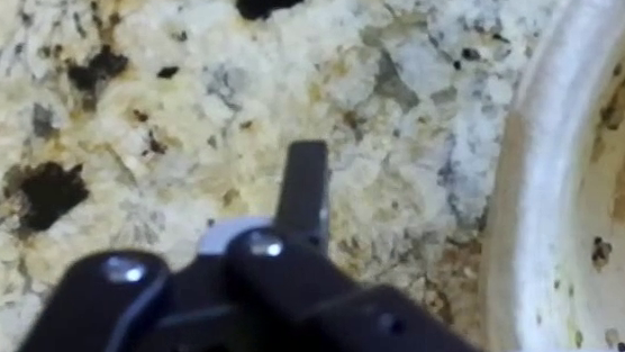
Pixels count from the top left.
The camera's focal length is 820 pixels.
I want to know how far the spot at pixel (213, 54) is from the spot at pixel (420, 138).
a) 10.3 inches b) 2.4 inches c) 4.9 inches
b) 2.4 inches
Which sits further from the lens, the spot at pixel (420, 138) or the spot at pixel (579, 18)?
a) the spot at pixel (420, 138) b) the spot at pixel (579, 18)
a) the spot at pixel (420, 138)
depth from camera for the spot at pixel (19, 335)
a) 6.4 inches b) 9.2 inches
b) 9.2 inches
Camera-to-spot at pixel (213, 54) range?
a) 5.7 inches b) 8.8 inches
b) 8.8 inches
Camera distance of the spot at pixel (9, 292)?
a) 5.8 inches b) 2.4 inches c) 3.7 inches d) 9.2 inches
d) 9.2 inches
